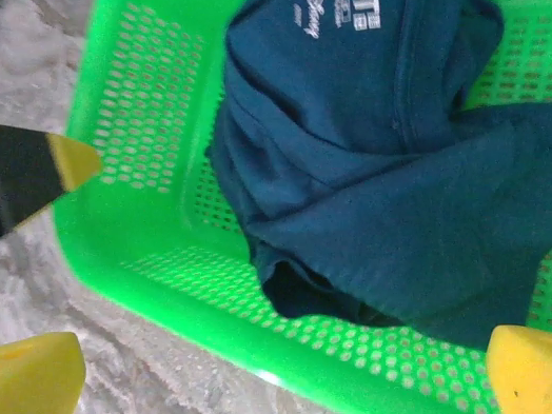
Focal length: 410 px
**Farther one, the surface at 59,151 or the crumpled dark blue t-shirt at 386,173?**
I'd go with the surface at 59,151.

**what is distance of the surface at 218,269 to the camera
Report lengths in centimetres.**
Roughly 28.1 cm.

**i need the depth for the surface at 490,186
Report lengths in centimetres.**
Estimated at 19.2 cm.

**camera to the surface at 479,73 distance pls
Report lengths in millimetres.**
The camera is 222 mm from the surface at 479,73.

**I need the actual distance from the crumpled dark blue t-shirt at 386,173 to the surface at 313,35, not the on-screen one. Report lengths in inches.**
~2.8 in

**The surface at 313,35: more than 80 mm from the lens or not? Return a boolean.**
true

